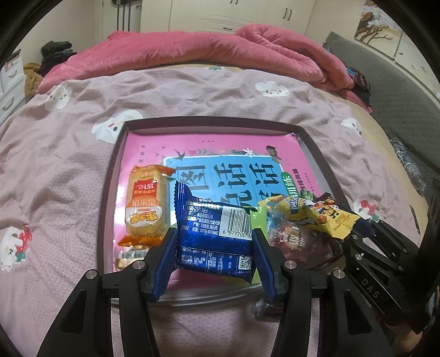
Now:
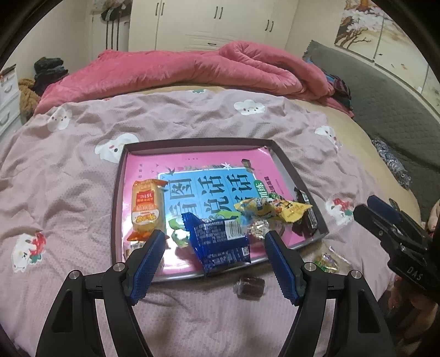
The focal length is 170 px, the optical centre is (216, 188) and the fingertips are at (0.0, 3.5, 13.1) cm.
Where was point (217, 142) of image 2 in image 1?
[238, 123]
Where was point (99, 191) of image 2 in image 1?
[90, 178]
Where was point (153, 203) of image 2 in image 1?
[155, 197]
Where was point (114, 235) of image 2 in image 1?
[102, 236]
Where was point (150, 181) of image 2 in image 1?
[153, 168]
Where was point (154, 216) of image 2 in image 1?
[155, 215]
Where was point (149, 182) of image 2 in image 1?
[151, 168]
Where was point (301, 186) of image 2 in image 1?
[333, 184]
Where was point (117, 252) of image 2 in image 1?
[106, 258]
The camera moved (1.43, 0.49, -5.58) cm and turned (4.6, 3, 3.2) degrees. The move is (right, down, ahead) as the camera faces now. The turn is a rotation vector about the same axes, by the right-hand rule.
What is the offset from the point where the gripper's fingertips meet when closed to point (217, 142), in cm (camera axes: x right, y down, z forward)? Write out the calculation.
Same point in image 1: (238, 123)
Lens distortion: small
Corrected for the turn = (238, 123) rotated by (-4.6, -3, -3.2) degrees = (225, 138)
Parallax in x = 225 - 217 = 8 px, too small to triangulate
Estimated depth: about 31.8 cm
Right of the camera = (x - centre x) * depth / focal length = (217 - 216) * 31.8 / 170 = 0.2 cm
Down from the camera = (y - centre y) * depth / focal length = (142 - 188) * 31.8 / 170 = -8.6 cm
From the fingertips = (right, down, depth) - fingertips = (0.2, -8.6, 31.8) - (0.0, 3.5, 13.1) = (0.2, -12.1, 18.7) cm
Would closing now pinch that exact spot? no
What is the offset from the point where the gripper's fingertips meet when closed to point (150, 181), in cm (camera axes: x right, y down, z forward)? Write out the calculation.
Same point in image 1: (153, 168)
Lens distortion: small
Corrected for the turn = (153, 168) rotated by (-4.6, -3, -3.2) degrees = (142, 185)
Parallax in x = 142 - 150 = -8 px, too small to triangulate
Estimated depth: about 22.7 cm
Right of the camera: about -9.3 cm
Down from the camera: about -0.9 cm
From the fingertips = (right, down, depth) - fingertips = (-9.3, -0.9, 22.7) - (0.0, 3.5, 13.1) = (-9.3, -4.4, 9.6) cm
Would closing now pinch that exact spot? no
